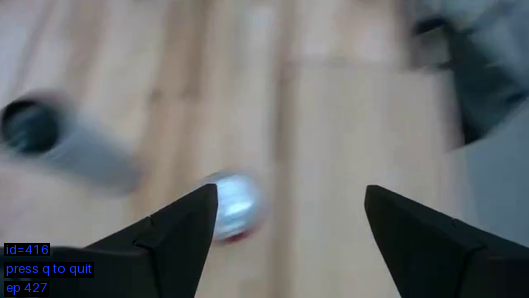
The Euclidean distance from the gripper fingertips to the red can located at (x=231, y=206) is 11.5 cm.
